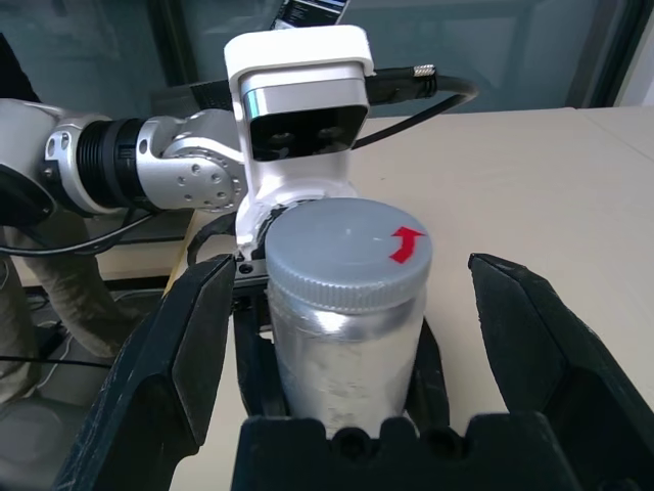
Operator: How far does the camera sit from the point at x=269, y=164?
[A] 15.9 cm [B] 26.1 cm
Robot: [A]
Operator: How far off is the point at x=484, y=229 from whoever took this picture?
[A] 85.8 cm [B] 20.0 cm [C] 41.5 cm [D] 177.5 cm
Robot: [C]
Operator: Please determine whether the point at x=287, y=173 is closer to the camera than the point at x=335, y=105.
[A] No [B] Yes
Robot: [A]
